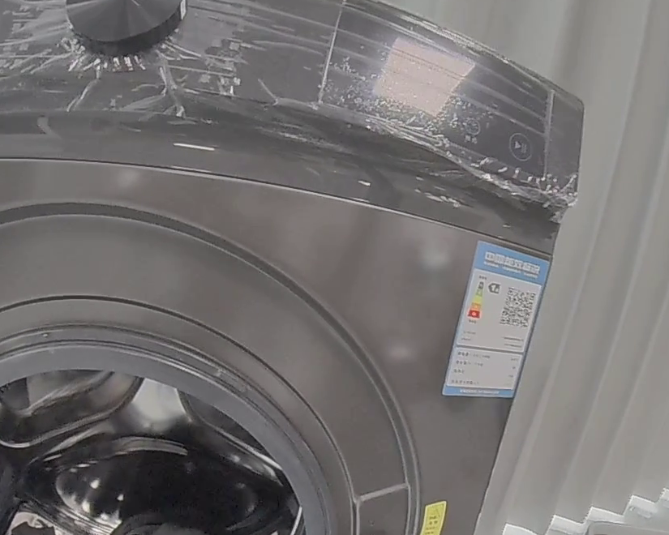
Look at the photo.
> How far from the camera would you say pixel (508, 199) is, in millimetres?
approximately 267 millimetres
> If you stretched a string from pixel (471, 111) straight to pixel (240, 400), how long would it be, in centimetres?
approximately 22.3 centimetres
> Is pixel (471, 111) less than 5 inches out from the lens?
no
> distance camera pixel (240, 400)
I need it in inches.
approximately 9.9 inches
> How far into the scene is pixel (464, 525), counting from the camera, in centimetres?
approximately 29.7 centimetres
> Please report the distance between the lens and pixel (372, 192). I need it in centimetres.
approximately 25.0 centimetres
